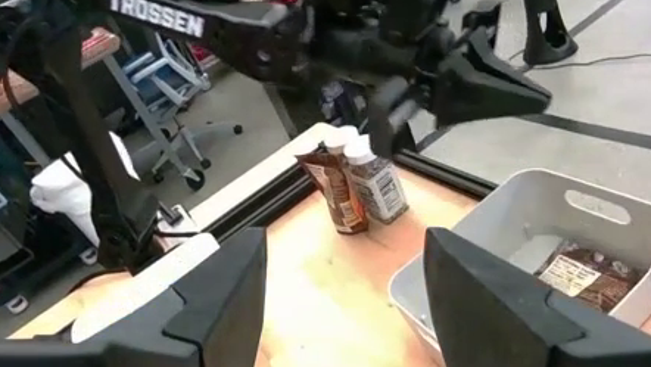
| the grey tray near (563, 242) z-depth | 0.47 meters |
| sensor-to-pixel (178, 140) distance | 2.93 meters |
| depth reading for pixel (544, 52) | 2.40 meters |
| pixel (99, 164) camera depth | 0.53 meters |
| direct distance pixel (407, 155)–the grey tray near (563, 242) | 0.25 meters |
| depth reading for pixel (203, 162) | 2.81 meters |
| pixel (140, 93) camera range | 2.72 meters |
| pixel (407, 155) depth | 0.68 meters |
